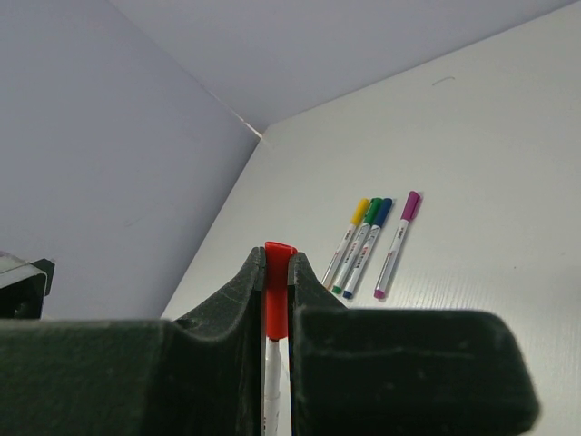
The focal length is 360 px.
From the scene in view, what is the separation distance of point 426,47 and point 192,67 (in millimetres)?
541

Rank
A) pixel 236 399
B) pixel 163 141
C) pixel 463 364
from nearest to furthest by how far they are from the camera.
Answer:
1. pixel 463 364
2. pixel 236 399
3. pixel 163 141

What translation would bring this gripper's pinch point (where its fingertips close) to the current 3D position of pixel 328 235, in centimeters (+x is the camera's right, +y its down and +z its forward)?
(4.8, 1.3, 37.1)

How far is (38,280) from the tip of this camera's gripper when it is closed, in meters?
0.141

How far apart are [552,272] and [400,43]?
0.447 metres

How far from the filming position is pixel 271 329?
15.4cm

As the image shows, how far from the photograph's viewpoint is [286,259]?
0.485ft

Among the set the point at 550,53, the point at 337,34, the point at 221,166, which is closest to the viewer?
the point at 550,53

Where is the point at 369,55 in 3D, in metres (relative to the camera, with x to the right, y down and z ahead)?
(0.129, -0.285, 0.634)

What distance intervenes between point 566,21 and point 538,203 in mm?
274

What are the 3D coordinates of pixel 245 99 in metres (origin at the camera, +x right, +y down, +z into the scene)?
(-0.128, -0.286, 0.878)

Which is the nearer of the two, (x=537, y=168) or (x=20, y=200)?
(x=537, y=168)

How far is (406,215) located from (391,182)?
0.260ft

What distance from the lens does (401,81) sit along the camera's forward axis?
619mm

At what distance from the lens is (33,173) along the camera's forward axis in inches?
25.77

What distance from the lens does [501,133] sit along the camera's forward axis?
1.347 ft

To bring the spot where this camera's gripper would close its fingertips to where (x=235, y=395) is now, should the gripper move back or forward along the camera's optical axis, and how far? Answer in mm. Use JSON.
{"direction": "back", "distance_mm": 80}

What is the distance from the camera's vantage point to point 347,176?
1.874 ft

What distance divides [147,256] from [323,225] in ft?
1.463

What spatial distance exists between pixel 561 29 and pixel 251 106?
0.637 meters

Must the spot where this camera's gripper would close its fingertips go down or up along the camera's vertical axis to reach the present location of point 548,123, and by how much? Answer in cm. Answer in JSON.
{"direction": "up", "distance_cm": 11.4}

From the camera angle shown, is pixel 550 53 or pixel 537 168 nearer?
pixel 537 168

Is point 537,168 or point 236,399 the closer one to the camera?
point 236,399

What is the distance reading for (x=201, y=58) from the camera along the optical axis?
2.668 ft

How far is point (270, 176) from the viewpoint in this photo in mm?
764

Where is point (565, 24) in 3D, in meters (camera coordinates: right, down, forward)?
(0.331, -0.235, 0.437)

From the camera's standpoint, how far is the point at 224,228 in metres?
0.769
